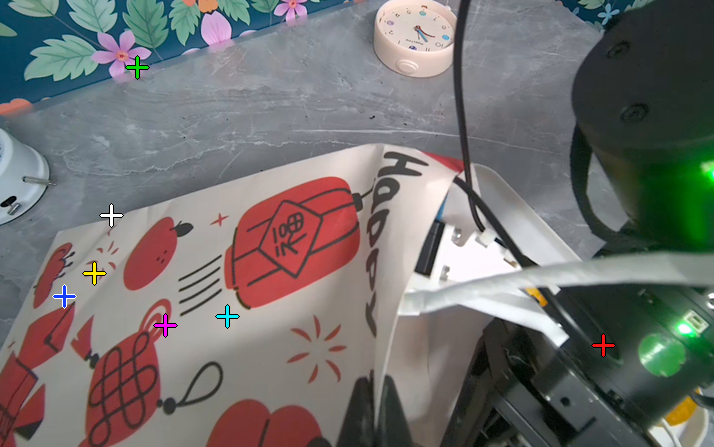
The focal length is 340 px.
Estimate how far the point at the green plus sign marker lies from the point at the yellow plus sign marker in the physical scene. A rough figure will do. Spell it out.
thirty-four centimetres
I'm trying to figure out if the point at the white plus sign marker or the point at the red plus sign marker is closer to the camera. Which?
the point at the red plus sign marker
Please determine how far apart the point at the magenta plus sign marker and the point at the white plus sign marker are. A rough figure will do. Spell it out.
twenty-four centimetres
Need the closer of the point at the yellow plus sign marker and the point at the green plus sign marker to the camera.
the point at the yellow plus sign marker
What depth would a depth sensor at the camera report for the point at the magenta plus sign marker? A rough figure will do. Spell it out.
eighteen centimetres
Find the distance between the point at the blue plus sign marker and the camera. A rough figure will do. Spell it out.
twenty-five centimetres
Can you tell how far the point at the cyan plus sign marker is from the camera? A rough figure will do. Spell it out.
sixteen centimetres
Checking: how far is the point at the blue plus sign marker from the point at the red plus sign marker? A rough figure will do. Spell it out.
thirty-two centimetres
